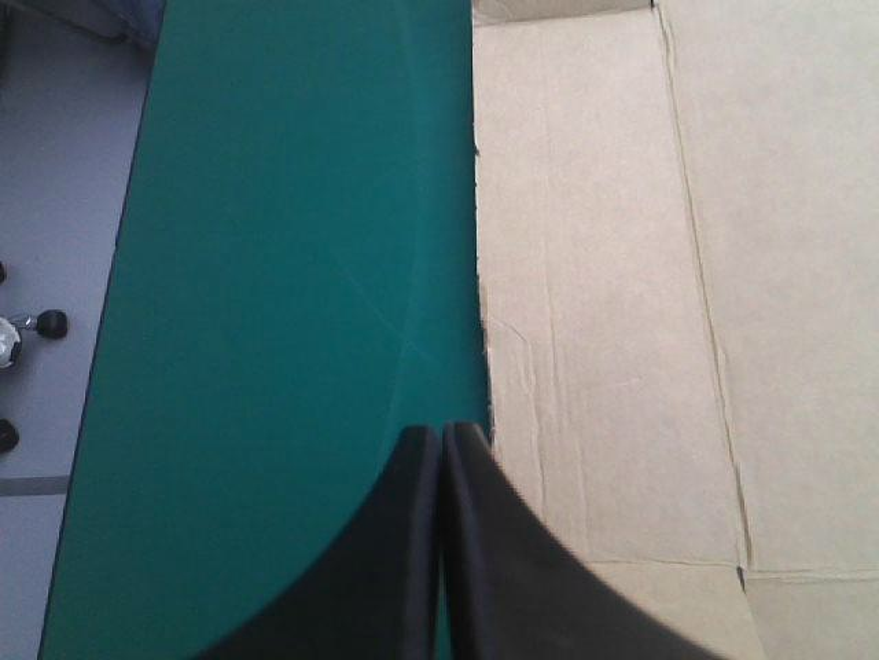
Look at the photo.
Q: Along the gripper's pointing direction, how far is the fingertip plane from the teal-green cover at (304, 275)? Round it. Spell it out.
A: Twenty-three centimetres.
Q: The teal-green cover at (304, 275), left or right of the fingertips, and how much? Round it. Spell it out.
A: Seven centimetres to the left.
